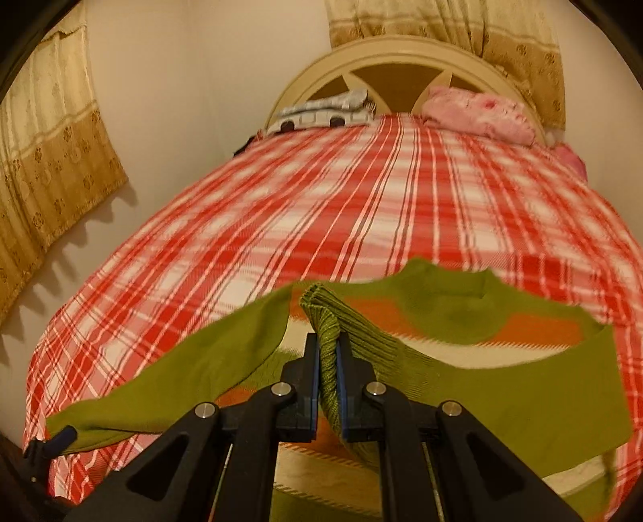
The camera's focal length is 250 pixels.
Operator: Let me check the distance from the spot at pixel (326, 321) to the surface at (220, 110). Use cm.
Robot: 213.7
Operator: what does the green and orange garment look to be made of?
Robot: knitted yarn
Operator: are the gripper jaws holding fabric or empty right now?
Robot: holding fabric
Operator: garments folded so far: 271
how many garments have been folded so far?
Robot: 271 garments have been folded so far.
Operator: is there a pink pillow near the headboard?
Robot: Yes, there's a pink pillow by the headboard on the right.
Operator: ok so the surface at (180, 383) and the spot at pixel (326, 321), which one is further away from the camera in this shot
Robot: surface at (180, 383)
